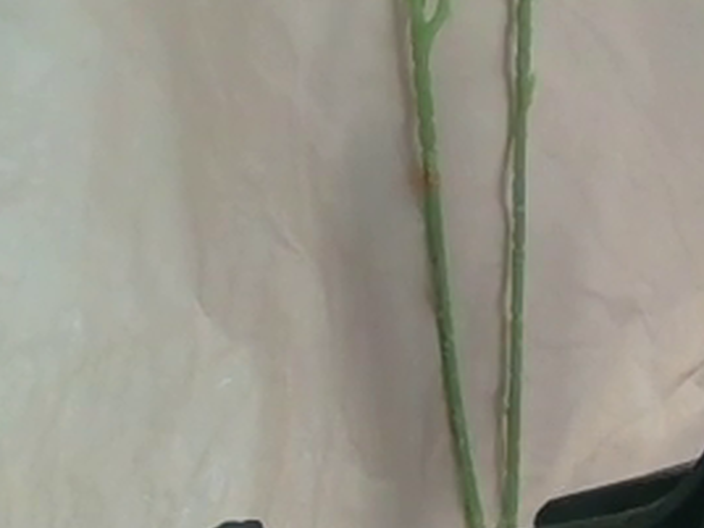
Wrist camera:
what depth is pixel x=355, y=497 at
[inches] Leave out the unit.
14.2
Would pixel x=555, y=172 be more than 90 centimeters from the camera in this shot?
No.
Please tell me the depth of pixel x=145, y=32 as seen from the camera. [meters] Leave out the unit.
0.325
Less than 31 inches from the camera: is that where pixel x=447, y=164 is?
Yes.
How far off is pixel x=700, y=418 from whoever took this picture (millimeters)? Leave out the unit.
525
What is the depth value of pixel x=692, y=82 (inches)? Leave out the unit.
21.5
